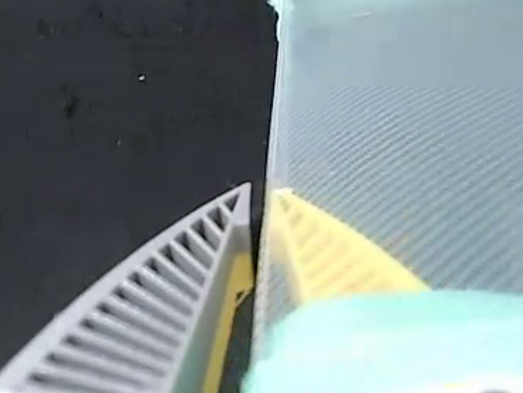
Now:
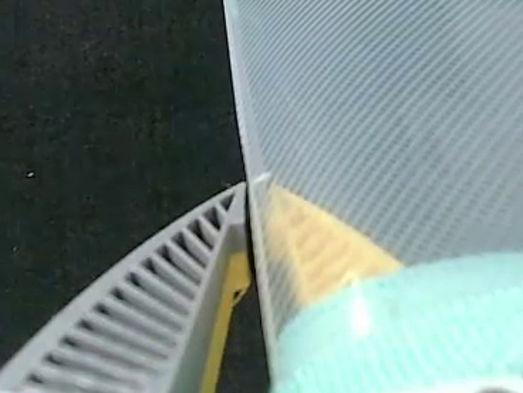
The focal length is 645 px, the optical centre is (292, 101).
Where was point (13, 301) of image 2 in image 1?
[122, 188]
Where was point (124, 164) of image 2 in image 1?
[239, 87]
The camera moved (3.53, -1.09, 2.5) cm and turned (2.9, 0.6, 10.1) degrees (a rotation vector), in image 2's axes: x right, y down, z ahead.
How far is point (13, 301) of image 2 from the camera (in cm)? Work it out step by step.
In image 1: (122, 188)
Lens distortion: small
With the camera's turn undone = (122, 188) rotated by (-2.9, -0.6, -10.1) degrees = (134, 251)
Parallax in x = 134 - 13 = 121 px
Pixels from centre = 134 - 292 = -158 px
Depth = (focal length × move right - pixels from centre × move ahead) / parallax = (645 × 3.53 - (-158) × 2.5) / 121 = (2276.85 - (-395)) / 121 = 2671.85 / 121 = 22.1 cm
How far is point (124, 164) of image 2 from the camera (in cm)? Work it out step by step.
In image 1: (239, 87)
Lens distortion: small
With the camera's turn undone = (239, 87) rotated by (-2.9, -0.6, -10.1) degrees = (233, 130)
Parallax in x = 233 - 124 = 109 px
Pixels from centre = 233 - 292 = -59 px
Depth = (focal length × move right - pixels from centre × move ahead) / parallax = (645 × 3.53 - (-59) × 2.5) / 109 = (2276.85 - (-147.5)) / 109 = 2424.35 / 109 = 22.2 cm
